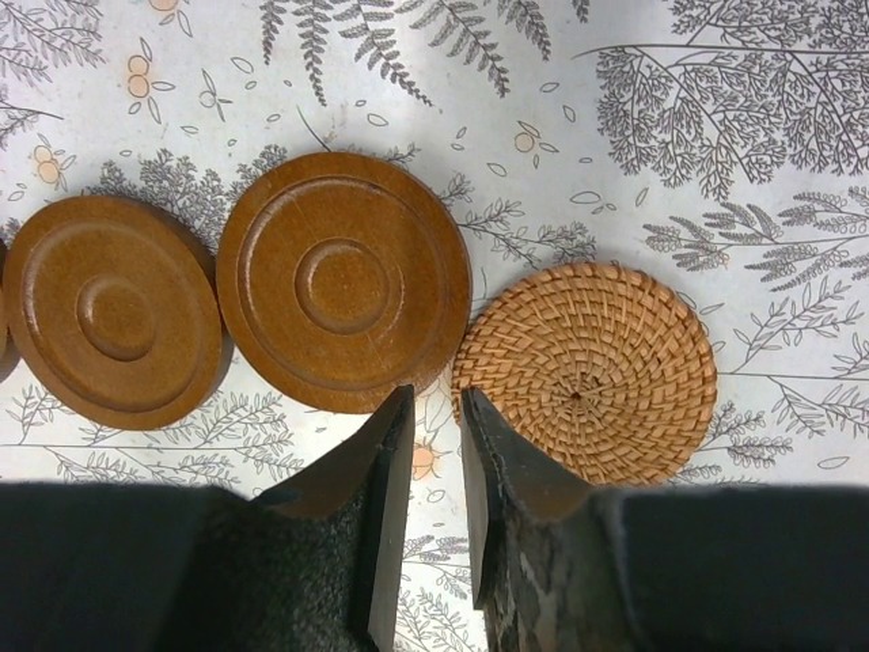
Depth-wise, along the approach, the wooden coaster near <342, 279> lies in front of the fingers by 0.08 m.
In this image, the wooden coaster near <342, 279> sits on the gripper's left.
